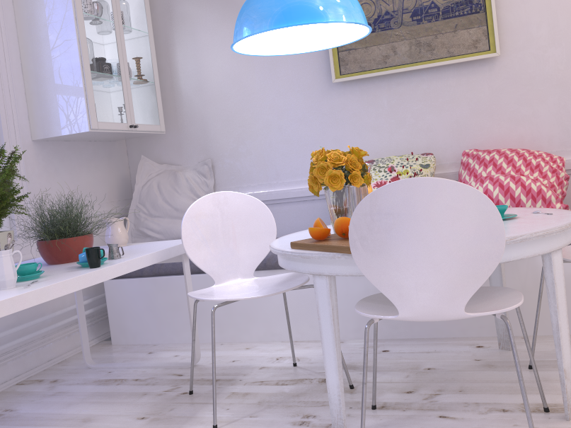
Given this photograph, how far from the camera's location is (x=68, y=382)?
10.1 feet

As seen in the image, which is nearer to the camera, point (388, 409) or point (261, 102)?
point (388, 409)

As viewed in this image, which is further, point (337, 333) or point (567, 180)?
point (567, 180)

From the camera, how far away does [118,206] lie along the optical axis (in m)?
4.23

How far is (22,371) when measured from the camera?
324 cm

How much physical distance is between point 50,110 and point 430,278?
2508 millimetres

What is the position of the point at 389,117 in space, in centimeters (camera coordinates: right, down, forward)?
(63, -58, 379)

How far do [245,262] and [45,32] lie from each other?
1.76m

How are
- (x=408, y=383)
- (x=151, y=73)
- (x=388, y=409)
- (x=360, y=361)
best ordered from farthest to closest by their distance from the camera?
(x=151, y=73) > (x=360, y=361) > (x=408, y=383) > (x=388, y=409)

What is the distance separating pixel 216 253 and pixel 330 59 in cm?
163

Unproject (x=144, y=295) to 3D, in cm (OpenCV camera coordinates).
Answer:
(-81, 47, 360)

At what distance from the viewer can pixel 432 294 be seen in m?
1.76

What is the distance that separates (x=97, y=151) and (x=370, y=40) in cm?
187

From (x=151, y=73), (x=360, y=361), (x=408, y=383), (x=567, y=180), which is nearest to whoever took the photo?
(x=408, y=383)

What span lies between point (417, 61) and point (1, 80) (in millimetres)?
2314

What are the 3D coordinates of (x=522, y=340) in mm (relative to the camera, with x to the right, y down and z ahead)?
(1086, 579, 2898)

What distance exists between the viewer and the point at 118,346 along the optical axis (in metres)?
3.65

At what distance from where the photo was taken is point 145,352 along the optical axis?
136 inches

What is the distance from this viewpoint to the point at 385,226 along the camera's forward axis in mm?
1774

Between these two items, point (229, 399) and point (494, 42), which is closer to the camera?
point (229, 399)

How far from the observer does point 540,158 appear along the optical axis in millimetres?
3305

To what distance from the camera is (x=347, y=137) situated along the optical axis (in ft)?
12.7

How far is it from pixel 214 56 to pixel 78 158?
110cm
